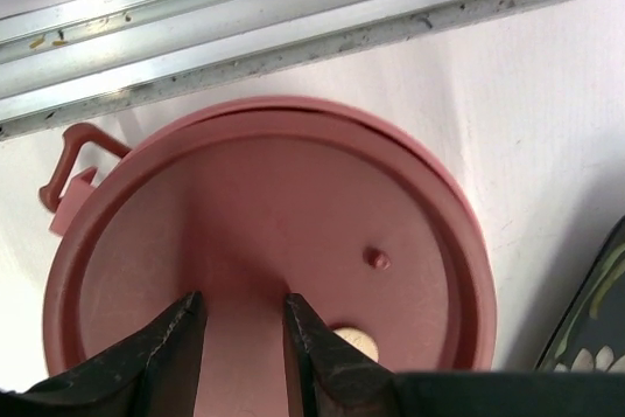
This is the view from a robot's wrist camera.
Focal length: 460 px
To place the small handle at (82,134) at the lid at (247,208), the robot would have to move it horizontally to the right in the image.
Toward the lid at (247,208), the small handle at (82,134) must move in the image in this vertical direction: down.
